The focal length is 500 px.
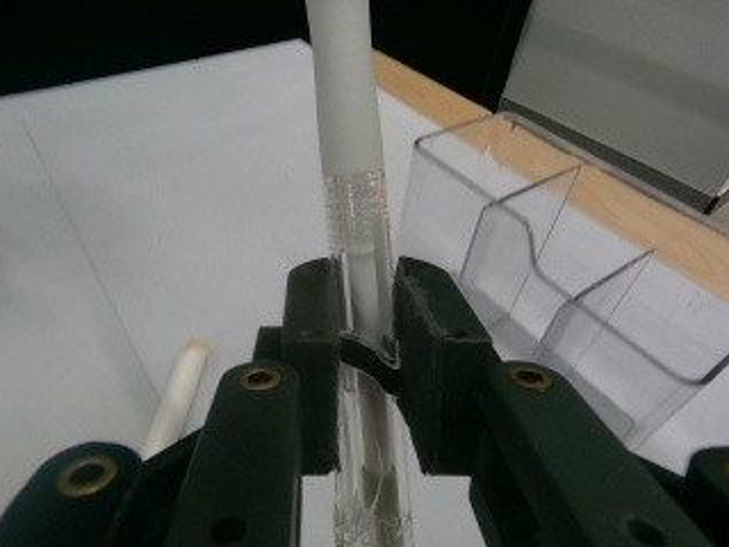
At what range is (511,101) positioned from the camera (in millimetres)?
1836

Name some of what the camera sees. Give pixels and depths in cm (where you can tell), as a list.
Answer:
- frosted white cap [347, 137]: 9.9 cm
- clear divided organiser [568, 283]

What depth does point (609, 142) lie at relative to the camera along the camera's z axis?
162.6cm

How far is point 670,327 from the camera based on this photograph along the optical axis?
0.215m

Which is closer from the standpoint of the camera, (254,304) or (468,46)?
(254,304)

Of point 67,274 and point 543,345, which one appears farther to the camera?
point 67,274

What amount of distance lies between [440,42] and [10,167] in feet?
4.028

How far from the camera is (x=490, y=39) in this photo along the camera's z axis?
4.009 feet

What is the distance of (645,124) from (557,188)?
61.29 inches

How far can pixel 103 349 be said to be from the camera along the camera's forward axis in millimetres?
234

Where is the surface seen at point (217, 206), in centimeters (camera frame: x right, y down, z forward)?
(-9.8, -4.5, 32.4)

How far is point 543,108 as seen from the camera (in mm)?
1749

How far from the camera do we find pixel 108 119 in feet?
1.273

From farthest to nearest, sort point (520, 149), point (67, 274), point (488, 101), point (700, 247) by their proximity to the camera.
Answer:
point (488, 101), point (67, 274), point (520, 149), point (700, 247)

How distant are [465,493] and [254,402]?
16.8 centimetres

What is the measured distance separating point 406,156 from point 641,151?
1440 millimetres

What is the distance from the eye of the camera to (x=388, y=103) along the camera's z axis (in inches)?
17.87

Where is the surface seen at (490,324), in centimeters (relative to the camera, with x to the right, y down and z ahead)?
(5.1, 2.1, 20.6)
